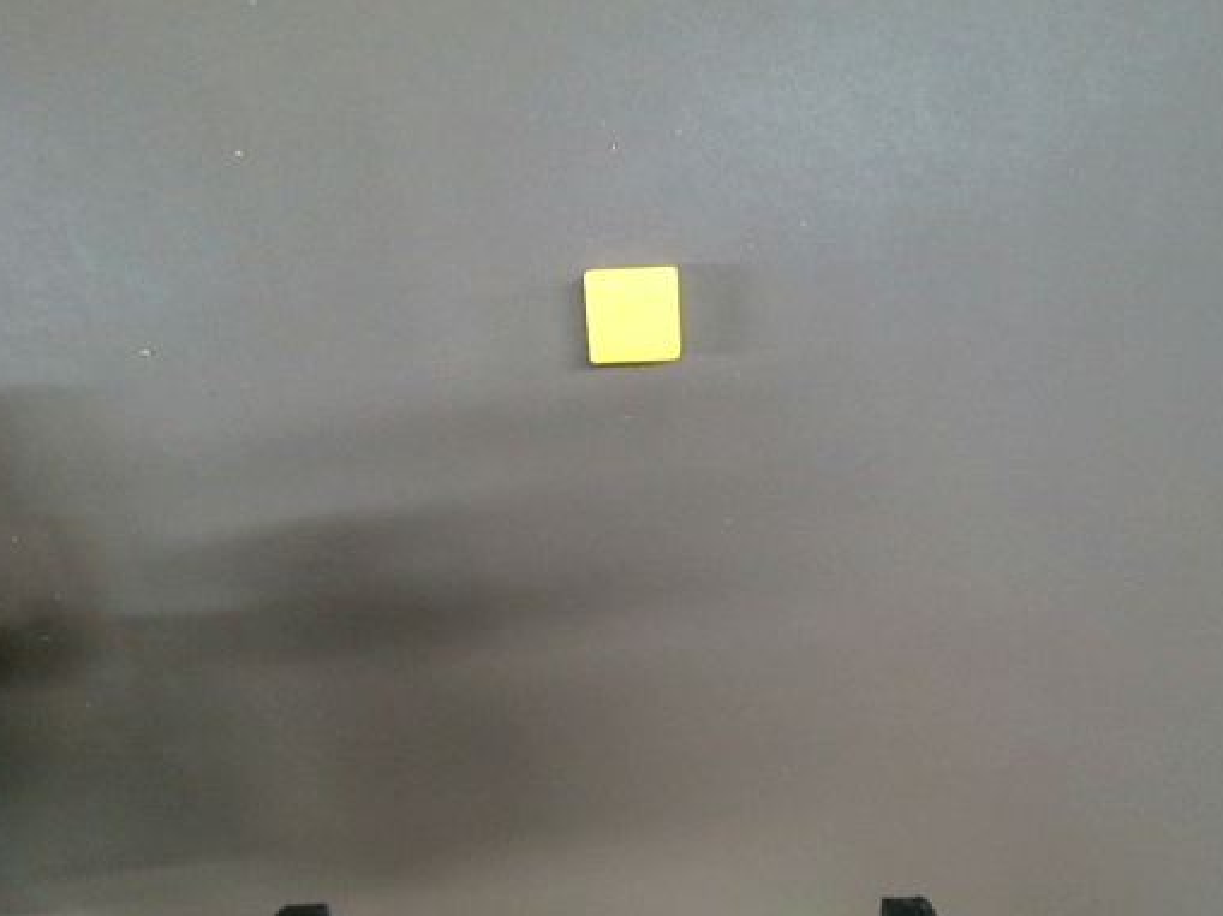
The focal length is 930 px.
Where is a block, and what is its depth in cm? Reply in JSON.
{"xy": [628, 301], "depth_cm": 49.2}
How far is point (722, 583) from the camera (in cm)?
59.9
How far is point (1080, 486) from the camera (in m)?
0.568
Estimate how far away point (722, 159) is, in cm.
51.4
